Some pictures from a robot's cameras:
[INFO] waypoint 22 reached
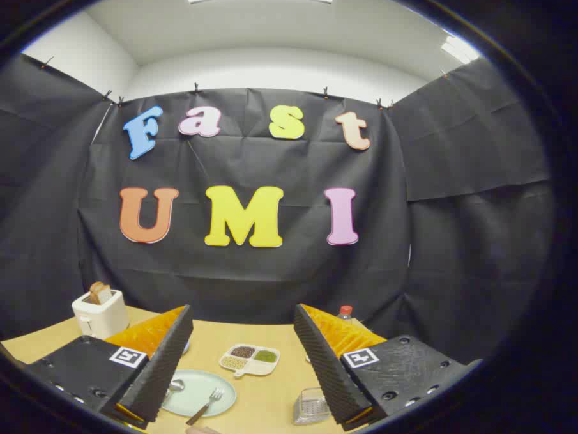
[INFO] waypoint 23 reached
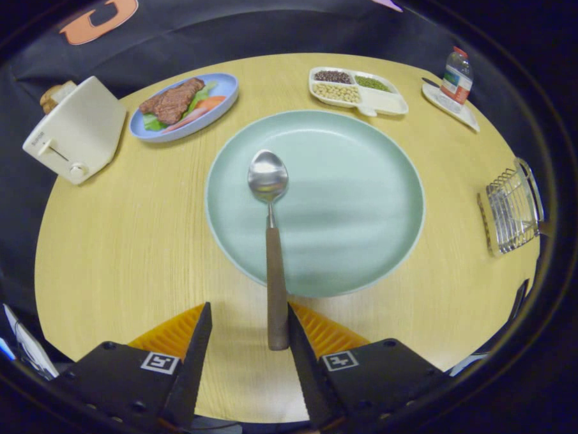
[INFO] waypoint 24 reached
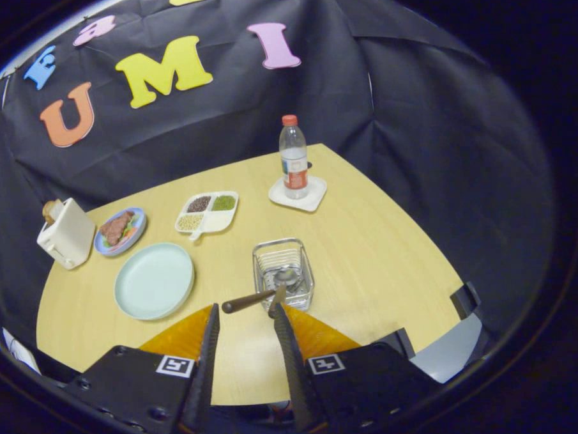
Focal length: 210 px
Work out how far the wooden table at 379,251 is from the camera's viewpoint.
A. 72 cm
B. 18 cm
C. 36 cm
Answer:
C
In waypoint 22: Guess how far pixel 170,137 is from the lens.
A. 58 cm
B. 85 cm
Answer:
B
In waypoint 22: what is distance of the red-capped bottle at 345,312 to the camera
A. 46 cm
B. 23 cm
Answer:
A
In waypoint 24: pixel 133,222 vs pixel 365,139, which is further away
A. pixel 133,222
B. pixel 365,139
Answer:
B
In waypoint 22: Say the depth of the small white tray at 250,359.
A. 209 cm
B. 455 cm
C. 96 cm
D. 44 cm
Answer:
D
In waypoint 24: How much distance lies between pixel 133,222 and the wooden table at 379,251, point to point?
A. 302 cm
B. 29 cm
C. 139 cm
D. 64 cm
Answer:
D
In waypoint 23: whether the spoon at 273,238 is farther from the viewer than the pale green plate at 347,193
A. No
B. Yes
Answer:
A
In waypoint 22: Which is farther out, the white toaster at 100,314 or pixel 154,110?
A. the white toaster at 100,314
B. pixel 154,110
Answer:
B
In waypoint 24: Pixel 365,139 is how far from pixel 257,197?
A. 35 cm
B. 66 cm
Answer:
B
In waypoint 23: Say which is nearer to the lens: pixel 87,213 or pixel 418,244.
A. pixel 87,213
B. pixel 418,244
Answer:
B
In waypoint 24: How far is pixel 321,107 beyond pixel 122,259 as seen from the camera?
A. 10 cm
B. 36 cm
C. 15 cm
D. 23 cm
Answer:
B
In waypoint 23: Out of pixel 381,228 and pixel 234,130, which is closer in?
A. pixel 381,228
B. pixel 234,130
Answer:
A
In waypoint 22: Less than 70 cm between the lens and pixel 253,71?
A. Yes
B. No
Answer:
B
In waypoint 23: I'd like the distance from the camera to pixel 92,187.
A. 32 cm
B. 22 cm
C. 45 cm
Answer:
B
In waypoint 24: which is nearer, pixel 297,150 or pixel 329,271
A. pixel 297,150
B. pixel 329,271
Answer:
B
